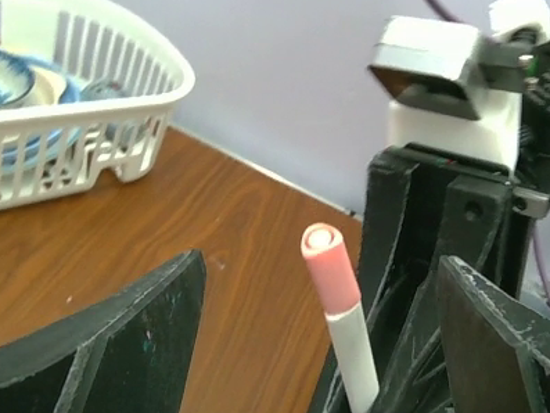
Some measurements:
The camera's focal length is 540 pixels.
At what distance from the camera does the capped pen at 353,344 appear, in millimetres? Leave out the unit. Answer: 189
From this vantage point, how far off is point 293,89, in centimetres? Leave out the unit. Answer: 87
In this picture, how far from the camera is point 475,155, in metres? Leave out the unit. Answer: 0.23
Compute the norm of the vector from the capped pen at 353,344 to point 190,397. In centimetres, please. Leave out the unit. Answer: 43
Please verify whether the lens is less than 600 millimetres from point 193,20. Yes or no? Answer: No.
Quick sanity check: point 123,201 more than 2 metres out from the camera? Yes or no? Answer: No.
